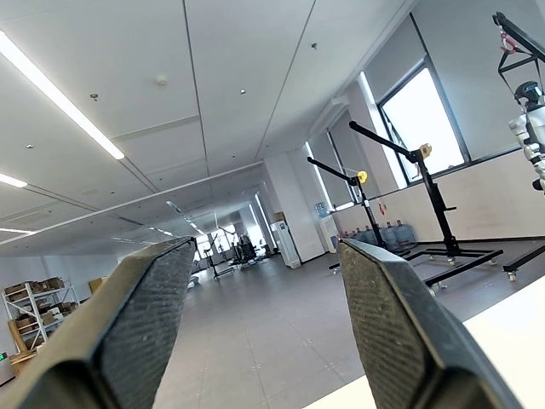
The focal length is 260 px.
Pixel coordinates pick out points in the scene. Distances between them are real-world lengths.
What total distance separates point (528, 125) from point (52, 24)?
114.84 inches

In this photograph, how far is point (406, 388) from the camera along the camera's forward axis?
56 millimetres

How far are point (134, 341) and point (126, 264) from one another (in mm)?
20

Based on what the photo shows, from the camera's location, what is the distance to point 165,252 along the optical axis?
0.253 ft

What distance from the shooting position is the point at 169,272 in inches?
3.12

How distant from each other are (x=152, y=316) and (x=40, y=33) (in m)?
2.491

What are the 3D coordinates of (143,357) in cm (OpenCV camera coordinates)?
(-3.2, 3.4, 6.5)

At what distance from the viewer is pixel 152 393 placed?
0.069 m

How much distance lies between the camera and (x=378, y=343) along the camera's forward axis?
69 millimetres

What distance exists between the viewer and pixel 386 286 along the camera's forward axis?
6.5 centimetres

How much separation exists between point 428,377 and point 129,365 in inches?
2.50

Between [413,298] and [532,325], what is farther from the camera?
[532,325]

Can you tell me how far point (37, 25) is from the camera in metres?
1.586

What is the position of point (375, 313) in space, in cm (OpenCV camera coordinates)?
(2.8, 2.5, 7.0)

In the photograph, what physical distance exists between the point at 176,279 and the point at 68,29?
96.02 inches

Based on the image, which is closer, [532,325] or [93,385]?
[93,385]

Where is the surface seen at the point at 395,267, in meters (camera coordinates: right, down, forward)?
(0.033, 0.012, 0.069)

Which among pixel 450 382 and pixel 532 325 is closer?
pixel 450 382

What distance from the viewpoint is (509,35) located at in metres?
1.322

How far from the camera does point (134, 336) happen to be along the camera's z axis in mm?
62
